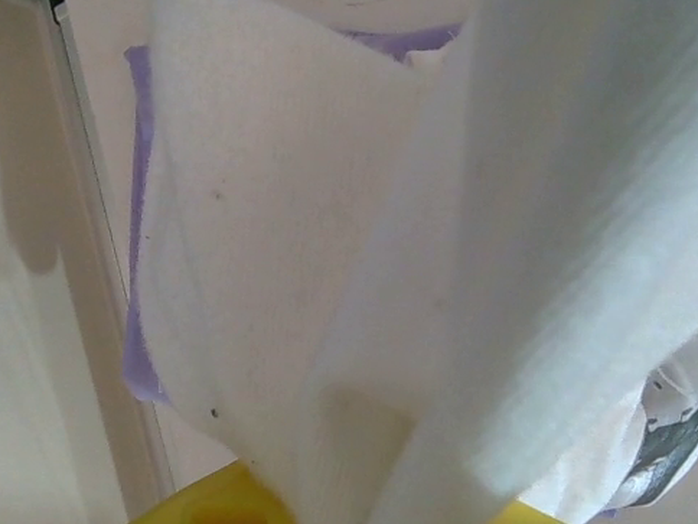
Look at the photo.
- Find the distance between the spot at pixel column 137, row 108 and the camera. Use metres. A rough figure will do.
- The depth of the spot at pixel column 137, row 108 is 0.31 metres.
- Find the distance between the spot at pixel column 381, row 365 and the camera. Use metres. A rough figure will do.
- The depth of the spot at pixel column 381, row 365 is 0.07 metres.
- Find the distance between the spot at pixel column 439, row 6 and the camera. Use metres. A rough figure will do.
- The depth of the spot at pixel column 439, row 6 is 0.26 metres.
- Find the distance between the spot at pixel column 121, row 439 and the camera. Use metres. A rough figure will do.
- The depth of the spot at pixel column 121, row 439 is 0.37 metres.
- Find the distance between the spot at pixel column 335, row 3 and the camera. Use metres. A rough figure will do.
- The depth of the spot at pixel column 335, row 3 is 0.28 metres.
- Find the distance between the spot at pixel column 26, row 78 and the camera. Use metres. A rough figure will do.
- The depth of the spot at pixel column 26, row 78 is 0.37 metres.
